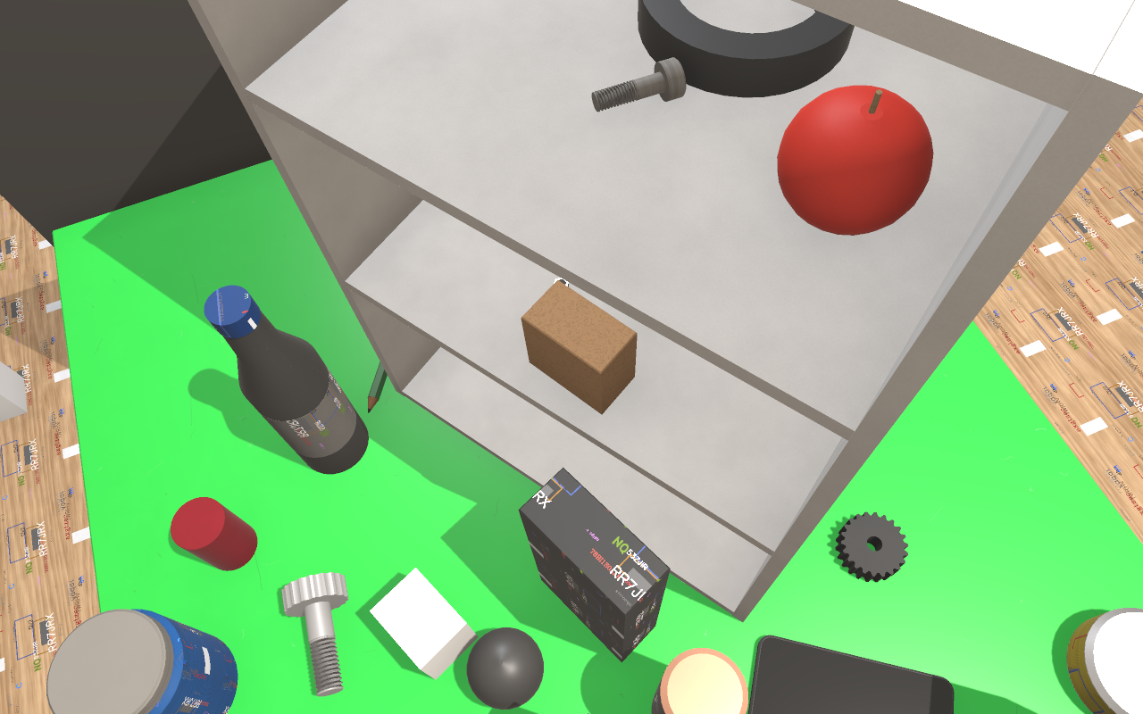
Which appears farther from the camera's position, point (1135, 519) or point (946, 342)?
point (1135, 519)

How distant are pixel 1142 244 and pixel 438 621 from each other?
183.6 centimetres

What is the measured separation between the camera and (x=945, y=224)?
0.36 m

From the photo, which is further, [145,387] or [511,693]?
[145,387]

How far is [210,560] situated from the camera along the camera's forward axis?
645mm

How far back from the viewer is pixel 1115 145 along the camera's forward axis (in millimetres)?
1910

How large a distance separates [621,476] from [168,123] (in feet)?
1.83

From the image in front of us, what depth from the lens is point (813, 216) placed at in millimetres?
340

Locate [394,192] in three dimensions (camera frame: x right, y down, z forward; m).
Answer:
(-0.124, -0.115, 0.576)

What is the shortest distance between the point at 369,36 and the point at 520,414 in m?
0.37

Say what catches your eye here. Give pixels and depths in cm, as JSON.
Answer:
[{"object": "block", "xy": [423, 624], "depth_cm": 59.3}, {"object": "box", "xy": [579, 346], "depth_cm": 47.9}]

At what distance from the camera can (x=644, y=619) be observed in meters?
0.55

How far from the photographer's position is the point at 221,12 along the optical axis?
38.8cm

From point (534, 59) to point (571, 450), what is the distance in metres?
0.37

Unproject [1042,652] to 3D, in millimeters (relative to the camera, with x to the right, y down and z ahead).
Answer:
(356, 224, 621)

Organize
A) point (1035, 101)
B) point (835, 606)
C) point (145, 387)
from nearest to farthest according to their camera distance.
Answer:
1. point (1035, 101)
2. point (835, 606)
3. point (145, 387)

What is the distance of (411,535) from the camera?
68.5 cm

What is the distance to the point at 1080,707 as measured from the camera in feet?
1.98
